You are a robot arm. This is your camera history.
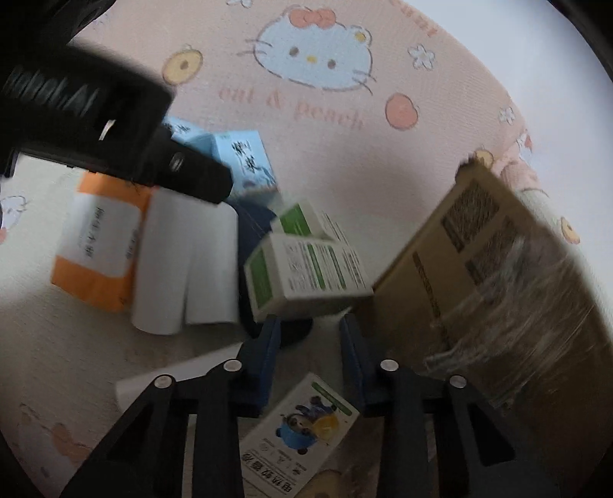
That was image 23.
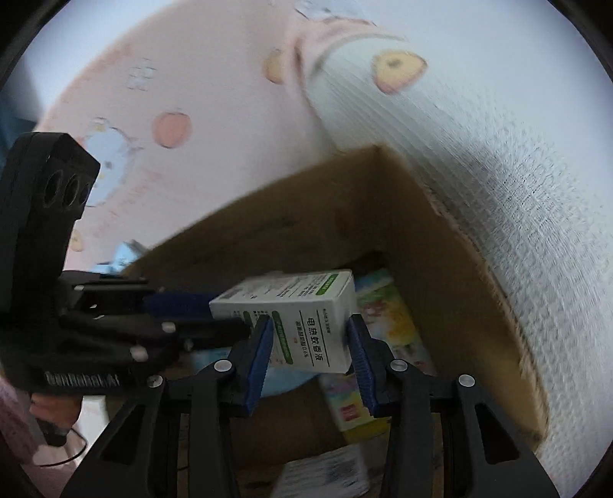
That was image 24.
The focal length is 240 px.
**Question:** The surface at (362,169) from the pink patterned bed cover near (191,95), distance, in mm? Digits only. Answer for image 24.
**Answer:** 313

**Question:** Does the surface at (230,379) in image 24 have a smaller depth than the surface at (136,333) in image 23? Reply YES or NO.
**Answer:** YES.

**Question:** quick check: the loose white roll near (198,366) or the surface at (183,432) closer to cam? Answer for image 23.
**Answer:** surface at (183,432)

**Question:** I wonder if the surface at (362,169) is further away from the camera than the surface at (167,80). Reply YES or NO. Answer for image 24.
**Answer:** NO.

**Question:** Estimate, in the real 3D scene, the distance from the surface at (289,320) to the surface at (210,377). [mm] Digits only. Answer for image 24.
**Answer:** 57

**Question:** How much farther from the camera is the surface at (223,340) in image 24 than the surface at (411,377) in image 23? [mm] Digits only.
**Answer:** 60

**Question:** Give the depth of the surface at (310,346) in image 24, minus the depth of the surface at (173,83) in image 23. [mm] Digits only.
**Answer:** -118

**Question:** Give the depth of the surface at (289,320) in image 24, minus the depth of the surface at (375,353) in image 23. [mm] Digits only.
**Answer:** 31

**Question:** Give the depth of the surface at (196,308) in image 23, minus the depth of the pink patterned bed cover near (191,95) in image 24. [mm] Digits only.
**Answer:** -85

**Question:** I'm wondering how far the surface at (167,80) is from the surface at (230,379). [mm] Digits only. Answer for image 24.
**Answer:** 412

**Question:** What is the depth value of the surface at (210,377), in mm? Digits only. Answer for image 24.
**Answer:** 68

